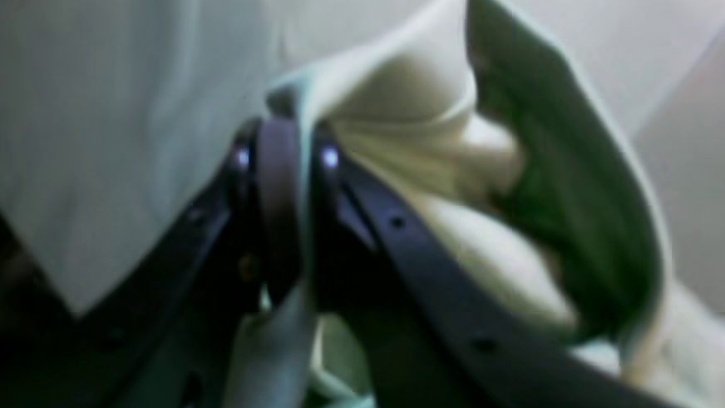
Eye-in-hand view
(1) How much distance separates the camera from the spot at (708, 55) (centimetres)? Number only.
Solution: 31.0
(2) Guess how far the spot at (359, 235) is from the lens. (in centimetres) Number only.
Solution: 8.5
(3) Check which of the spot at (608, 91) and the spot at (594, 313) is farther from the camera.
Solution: spot at (608, 91)
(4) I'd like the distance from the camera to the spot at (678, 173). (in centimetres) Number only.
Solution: 28.4
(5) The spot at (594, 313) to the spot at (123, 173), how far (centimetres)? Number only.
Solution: 27.0
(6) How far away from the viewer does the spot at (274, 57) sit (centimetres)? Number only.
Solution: 30.6
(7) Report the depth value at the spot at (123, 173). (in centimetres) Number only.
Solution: 27.5
